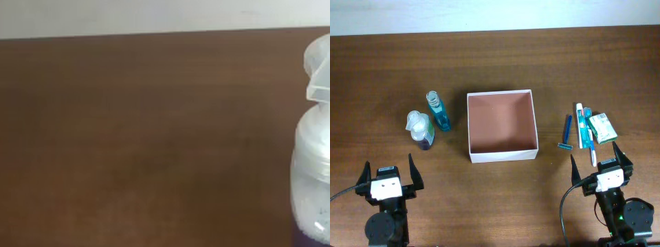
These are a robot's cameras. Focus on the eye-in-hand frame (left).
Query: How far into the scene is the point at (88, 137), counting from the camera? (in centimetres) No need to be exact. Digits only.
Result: 45
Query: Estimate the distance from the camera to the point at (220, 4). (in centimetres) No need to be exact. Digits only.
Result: 60
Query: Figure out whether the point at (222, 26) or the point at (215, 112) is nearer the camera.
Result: point at (215, 112)
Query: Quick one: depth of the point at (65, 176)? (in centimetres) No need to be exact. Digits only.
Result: 41
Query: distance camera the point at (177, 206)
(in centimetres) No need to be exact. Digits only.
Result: 36
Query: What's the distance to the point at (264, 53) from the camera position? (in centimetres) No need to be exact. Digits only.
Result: 55
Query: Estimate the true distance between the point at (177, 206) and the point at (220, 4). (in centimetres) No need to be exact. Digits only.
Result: 34
